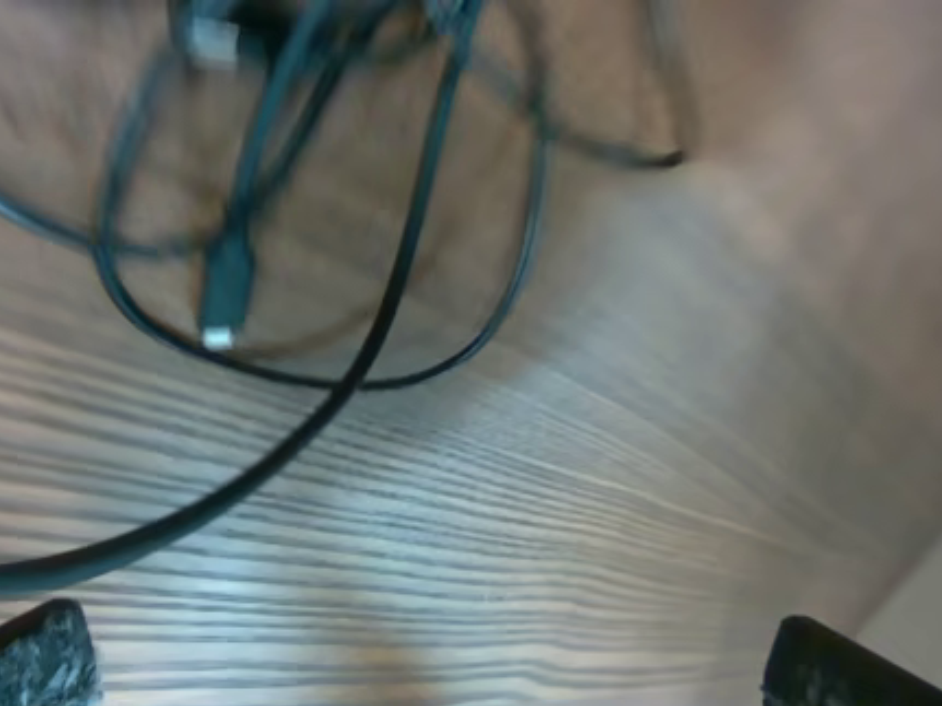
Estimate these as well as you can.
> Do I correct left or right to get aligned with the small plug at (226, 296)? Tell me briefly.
From what I can see, left.
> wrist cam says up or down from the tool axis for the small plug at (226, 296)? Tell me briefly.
In the picture, up.
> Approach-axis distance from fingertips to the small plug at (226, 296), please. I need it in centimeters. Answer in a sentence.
That'd be 10.4 cm.
